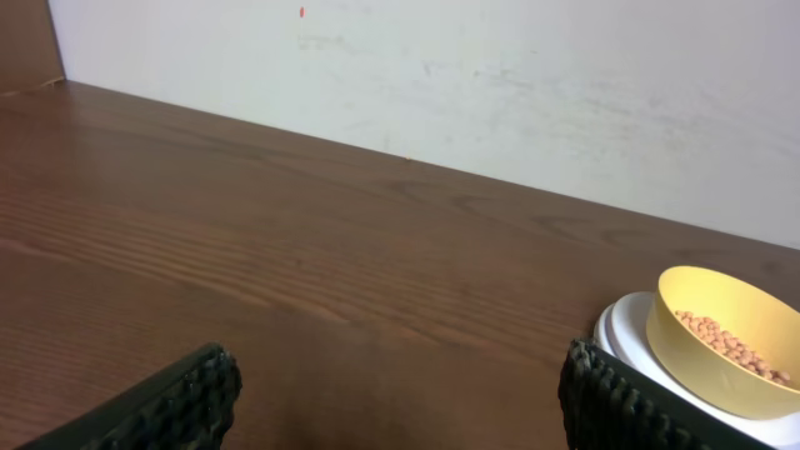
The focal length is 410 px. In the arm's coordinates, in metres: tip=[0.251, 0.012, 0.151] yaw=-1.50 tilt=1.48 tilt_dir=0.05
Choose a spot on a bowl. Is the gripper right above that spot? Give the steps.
Bowl: pixel (701, 291)
Where the gripper would land: below the image
Error right in the image ≈ 0.278 m
Error up in the image ≈ 0.196 m
Image right, in the arm's axes = (cos(yaw), sin(yaw)) = (cos(-1.50), sin(-1.50)) = (0.071, -0.997)
Image up, in the arm's axes = (-sin(yaw), cos(yaw)) = (0.997, 0.071)
Move = error right × image right + error up × image up = 0.278 × (0.071, -0.997) + 0.196 × (0.997, 0.071) = (0.215, -0.263) m
Goal = tip + move = (0.251, 0.012) + (0.215, -0.263) = (0.466, -0.251) m
Length of the move = √(0.215² + (-0.263)²) = 0.340 m
Lined up (within 0.02 m)? 0.340 ≥ 0.02, so no
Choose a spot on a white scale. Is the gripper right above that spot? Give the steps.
White scale: pixel (620, 335)
Where the gripper would land: below the image
Error right in the image ≈ 0.203 m
Error up in the image ≈ 0.163 m
Image right, in the arm's axes = (cos(yaw), sin(yaw)) = (cos(-1.50), sin(-1.50)) = (0.071, -0.997)
Image up, in the arm's axes = (-sin(yaw), cos(yaw)) = (0.997, 0.071)
Move = error right × image right + error up × image up = 0.203 × (0.071, -0.997) + 0.163 × (0.997, 0.071) = (0.177, -0.191) m
Goal = tip + move = (0.251, 0.012) + (0.177, -0.191) = (0.428, -0.179) m
Length of the move = √(0.177² + (-0.191)²) = 0.260 m
Lined up (within 0.02 m)? 0.260 ≥ 0.02, so no
